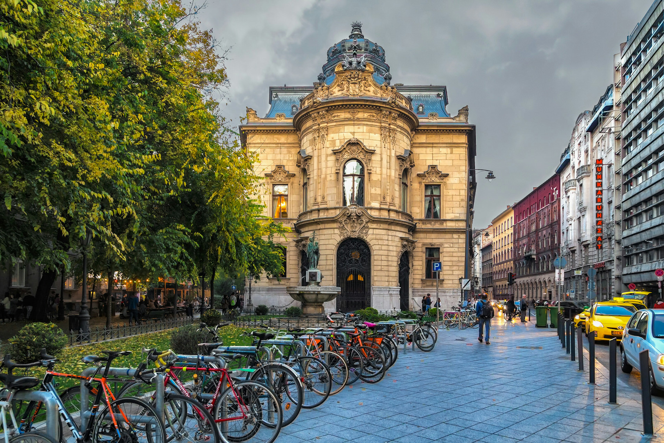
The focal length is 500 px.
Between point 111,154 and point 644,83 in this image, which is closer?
point 111,154

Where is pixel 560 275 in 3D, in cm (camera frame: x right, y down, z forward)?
(1257, 298, 2767)

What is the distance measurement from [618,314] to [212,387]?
55.8ft

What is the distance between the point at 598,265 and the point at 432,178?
31.0 meters

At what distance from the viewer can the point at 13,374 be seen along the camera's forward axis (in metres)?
6.11

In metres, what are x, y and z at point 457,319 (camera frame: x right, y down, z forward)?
(6.69, 5.19, 26.75)

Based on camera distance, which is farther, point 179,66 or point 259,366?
point 179,66

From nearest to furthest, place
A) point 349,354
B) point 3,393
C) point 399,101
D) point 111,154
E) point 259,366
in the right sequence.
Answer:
point 3,393, point 259,366, point 349,354, point 111,154, point 399,101

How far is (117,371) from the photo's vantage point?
5.53 metres

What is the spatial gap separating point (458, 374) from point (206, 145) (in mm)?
10205

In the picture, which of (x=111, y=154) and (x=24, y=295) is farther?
(x=24, y=295)

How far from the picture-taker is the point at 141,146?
15.9 metres

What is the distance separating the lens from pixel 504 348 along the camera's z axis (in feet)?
54.2

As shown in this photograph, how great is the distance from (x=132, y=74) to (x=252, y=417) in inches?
488

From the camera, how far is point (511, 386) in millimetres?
9844

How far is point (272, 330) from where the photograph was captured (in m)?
11.8

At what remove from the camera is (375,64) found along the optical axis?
145 ft

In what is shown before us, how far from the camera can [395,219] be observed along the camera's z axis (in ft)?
114

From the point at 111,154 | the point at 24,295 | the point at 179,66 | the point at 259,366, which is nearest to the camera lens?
the point at 259,366

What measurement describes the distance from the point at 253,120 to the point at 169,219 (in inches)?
917

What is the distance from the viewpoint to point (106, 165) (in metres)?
10.8

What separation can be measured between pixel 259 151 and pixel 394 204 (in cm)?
1268

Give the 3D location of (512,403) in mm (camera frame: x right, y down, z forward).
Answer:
(3004, 3023, 8391)
